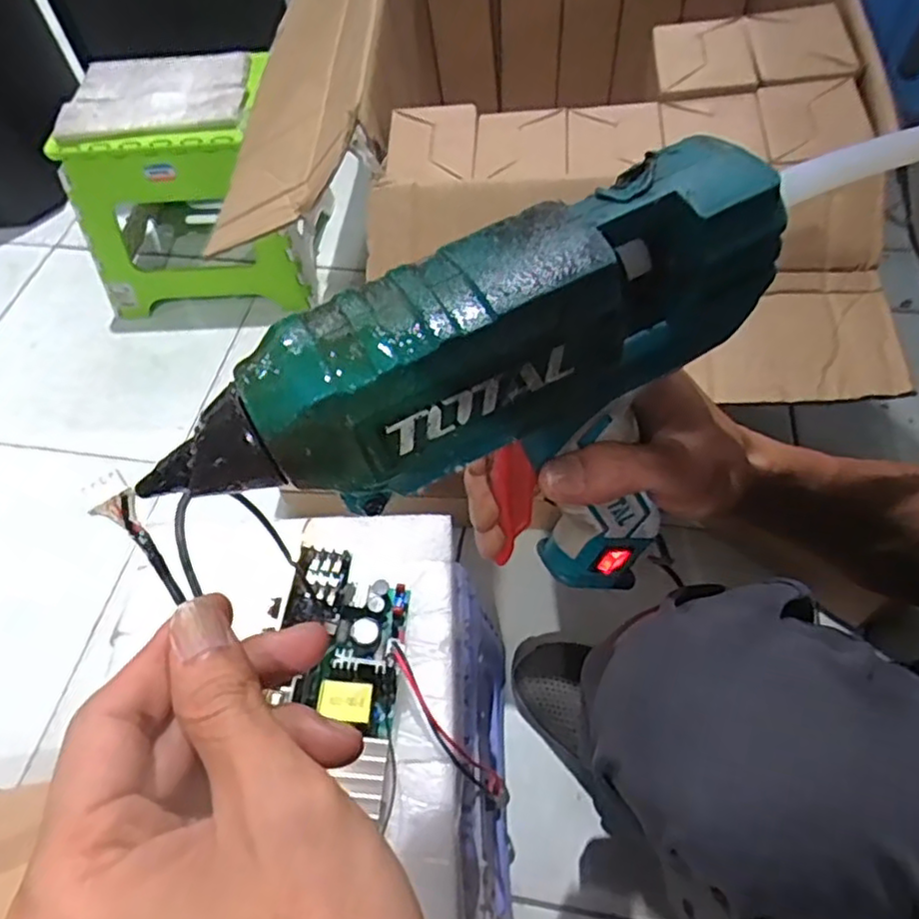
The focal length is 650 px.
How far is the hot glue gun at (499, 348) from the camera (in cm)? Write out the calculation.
Opposite edges: (135, 495), (782, 200)
True size ~ 25.4 cm
Size in the image = sqrt((782 - 135)**2 + (495 - 200)**2) = 711 px
Depth = focal length * true size / size in the image = 650 * 25.4 / 711 = 23.2 cm
